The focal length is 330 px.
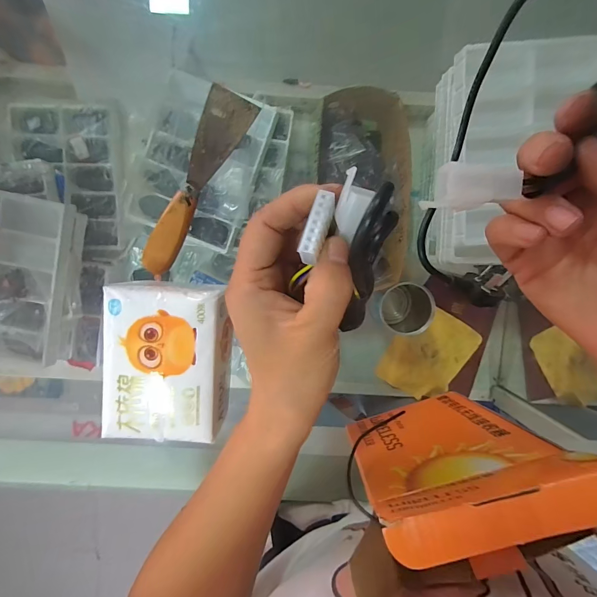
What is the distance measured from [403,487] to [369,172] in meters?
0.474

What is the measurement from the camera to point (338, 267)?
0.475ft

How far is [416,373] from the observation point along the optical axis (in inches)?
24.71

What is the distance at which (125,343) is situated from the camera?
24.1cm

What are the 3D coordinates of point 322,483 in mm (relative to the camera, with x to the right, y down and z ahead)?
(24, 187, 338)

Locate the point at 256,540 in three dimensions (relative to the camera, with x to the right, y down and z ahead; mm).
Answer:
(-29, 166, 229)

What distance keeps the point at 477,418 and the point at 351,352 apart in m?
0.369

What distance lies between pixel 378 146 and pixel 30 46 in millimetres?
679

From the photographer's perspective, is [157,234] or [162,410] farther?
[157,234]

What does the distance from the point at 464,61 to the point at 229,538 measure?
53.8cm

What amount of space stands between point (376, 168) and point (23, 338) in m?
0.600

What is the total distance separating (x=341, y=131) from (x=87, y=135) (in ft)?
1.374

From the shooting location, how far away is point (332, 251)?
150 mm

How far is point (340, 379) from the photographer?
24.51 inches

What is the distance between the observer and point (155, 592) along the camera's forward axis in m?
0.213

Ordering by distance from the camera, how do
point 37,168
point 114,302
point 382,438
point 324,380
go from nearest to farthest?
point 324,380
point 114,302
point 382,438
point 37,168

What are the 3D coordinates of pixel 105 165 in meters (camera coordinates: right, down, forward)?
(-0.327, -0.225, 0.566)

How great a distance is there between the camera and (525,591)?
7.20 inches

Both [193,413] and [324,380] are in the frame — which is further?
[193,413]

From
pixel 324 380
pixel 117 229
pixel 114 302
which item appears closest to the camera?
pixel 324 380

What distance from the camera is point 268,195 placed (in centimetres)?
56.5

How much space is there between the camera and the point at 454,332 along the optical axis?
2.013ft
